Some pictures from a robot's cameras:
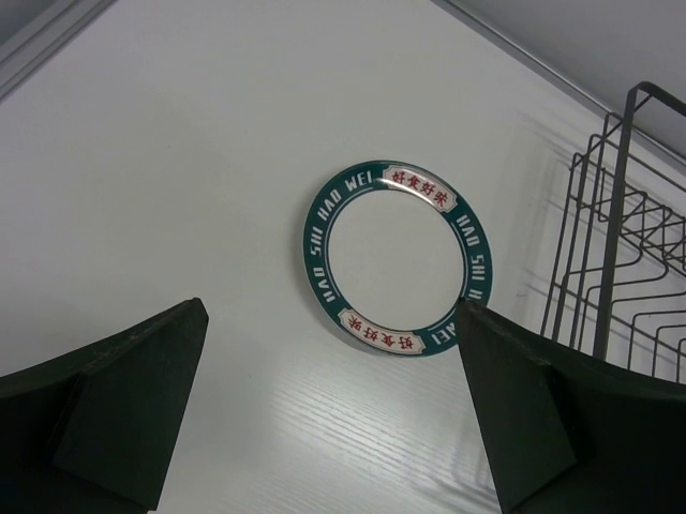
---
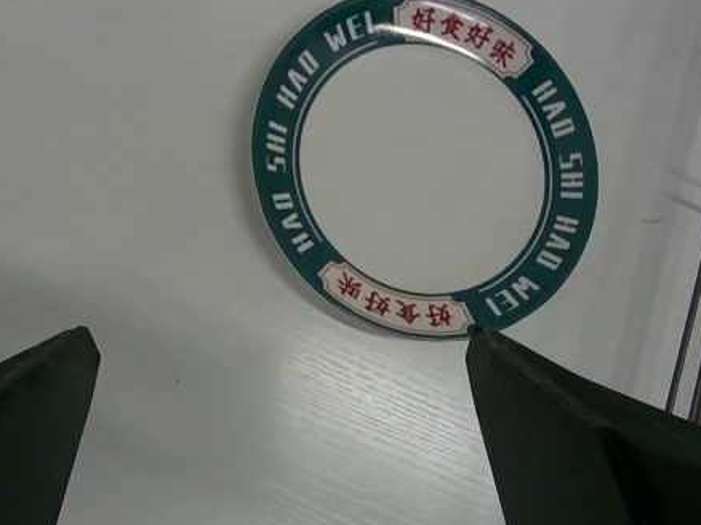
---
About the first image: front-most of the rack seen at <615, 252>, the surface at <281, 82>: rack seen at <615, 252>
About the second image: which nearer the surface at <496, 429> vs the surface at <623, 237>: surface at <496, 429>
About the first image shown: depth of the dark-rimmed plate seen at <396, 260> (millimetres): 377
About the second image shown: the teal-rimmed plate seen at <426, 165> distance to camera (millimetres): 325
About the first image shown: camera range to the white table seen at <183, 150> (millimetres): 350
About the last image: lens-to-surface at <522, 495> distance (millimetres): 118
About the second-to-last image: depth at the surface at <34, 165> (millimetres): 311
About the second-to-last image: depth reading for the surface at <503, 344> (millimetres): 107
